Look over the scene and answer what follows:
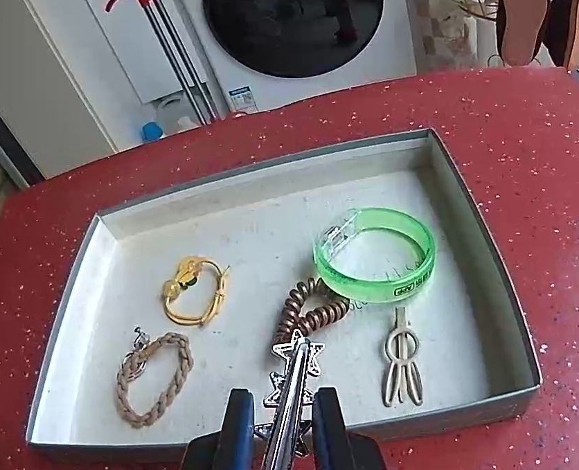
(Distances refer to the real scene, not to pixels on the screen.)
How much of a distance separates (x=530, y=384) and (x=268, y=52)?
1.183 metres

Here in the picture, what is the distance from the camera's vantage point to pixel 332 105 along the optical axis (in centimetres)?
42.9

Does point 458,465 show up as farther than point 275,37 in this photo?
No

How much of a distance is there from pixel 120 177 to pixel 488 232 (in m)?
0.386

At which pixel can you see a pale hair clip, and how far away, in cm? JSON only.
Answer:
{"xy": [402, 367], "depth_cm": 21.3}

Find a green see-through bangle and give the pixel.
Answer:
(375, 257)

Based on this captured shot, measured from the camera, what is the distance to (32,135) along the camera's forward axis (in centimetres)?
99.7

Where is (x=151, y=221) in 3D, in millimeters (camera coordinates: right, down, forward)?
(-118, -13, 354)

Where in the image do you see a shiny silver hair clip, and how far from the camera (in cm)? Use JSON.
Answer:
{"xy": [288, 412], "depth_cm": 11.4}

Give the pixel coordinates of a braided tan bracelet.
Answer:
(153, 378)

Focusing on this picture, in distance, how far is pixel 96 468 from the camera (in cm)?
21.9

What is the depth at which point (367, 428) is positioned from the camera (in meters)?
0.170

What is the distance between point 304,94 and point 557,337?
1177mm

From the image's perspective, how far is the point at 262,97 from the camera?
1.285m

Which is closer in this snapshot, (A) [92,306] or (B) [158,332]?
(B) [158,332]

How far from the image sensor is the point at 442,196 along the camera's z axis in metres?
0.295

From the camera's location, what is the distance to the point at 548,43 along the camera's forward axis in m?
0.722

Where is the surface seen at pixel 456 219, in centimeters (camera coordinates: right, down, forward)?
(11.1, -1.3, 27.0)

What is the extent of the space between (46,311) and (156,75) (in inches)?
42.13

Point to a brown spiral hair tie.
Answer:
(309, 312)

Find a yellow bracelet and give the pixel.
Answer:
[194, 291]

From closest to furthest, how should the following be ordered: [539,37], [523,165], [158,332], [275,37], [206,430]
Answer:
[206,430] → [158,332] → [523,165] → [539,37] → [275,37]

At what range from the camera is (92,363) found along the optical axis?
0.276 m
